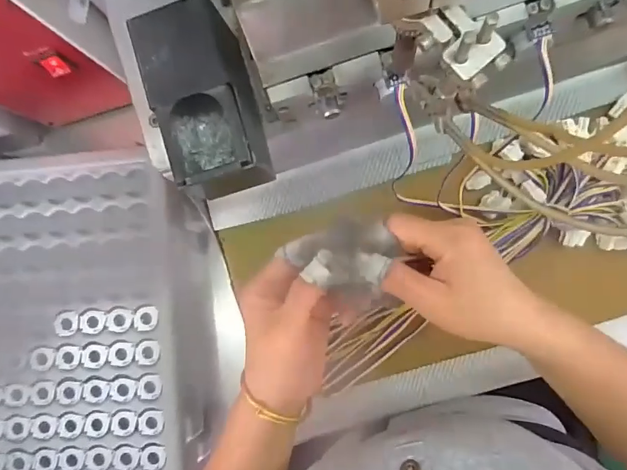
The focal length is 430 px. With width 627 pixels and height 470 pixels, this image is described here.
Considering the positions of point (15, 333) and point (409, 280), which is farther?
point (15, 333)

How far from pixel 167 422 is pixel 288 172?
0.928 feet

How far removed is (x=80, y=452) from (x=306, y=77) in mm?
446

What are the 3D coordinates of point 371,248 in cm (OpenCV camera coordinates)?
(3.6, 0.9, 26.2)

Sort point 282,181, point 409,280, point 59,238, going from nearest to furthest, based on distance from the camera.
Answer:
point 409,280 → point 282,181 → point 59,238

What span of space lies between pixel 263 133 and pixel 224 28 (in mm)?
75

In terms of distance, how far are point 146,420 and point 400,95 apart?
1.317ft

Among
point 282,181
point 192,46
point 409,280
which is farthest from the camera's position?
point 282,181

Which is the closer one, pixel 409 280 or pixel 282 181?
pixel 409 280

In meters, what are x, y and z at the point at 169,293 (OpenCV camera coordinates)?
(-0.149, 0.061, 0.451)

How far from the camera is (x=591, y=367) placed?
0.850 feet

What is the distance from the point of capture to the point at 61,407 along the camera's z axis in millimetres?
456

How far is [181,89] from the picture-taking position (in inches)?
10.69

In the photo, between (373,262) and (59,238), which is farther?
(59,238)

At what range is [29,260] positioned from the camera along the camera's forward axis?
47.6cm

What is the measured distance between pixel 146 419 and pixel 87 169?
0.888ft

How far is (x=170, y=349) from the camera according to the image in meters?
0.441

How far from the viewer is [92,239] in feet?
1.528

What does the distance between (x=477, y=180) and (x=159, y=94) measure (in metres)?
0.289

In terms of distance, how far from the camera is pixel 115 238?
46.3 cm

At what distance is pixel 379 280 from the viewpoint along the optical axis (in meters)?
0.253

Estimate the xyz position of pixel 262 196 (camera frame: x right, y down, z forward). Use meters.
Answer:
(-0.050, -0.038, 0.434)

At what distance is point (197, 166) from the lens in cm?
31.6
